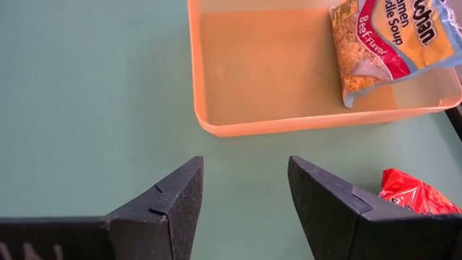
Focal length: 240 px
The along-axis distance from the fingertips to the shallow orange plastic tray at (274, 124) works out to 10.1 centimetres.
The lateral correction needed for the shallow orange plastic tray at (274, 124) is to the right.
